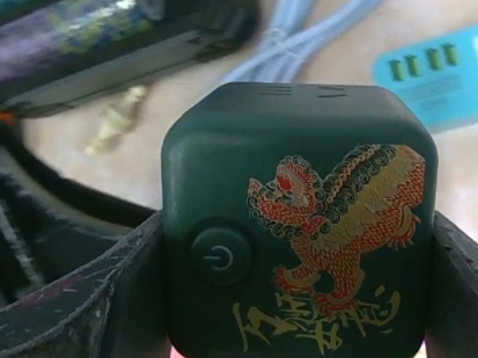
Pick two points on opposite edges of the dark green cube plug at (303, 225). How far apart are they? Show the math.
Physical size: about 5.6 cm
Edge pixels: (163, 221), (433, 230)
Size in the image = sqrt((433 - 163)^2 + (230 - 221)^2) = 270 px
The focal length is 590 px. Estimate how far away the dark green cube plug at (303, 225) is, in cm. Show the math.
Depth = focal length * physical size / size in the image = 590 * 5.6 / 270 = 12.2 cm
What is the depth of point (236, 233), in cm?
12.0
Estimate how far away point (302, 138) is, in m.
0.12
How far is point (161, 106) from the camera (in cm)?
42.7
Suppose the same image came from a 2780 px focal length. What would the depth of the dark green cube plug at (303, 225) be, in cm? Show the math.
Depth = focal length * physical size / size in the image = 2780 * 5.6 / 270 = 57.7 cm
